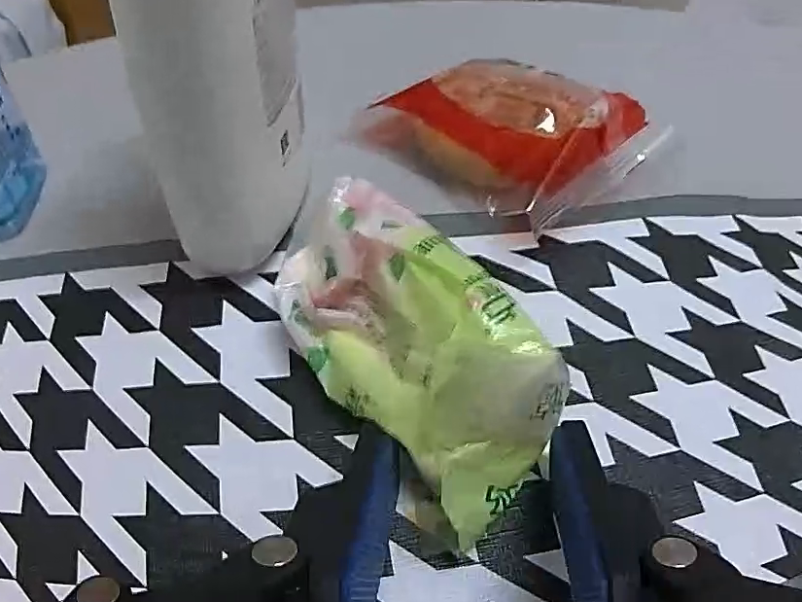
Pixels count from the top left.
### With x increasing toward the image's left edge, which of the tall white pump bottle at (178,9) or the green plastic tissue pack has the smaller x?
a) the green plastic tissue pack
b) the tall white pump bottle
a) the green plastic tissue pack

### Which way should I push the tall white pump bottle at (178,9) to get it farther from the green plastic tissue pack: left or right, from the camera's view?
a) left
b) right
a) left

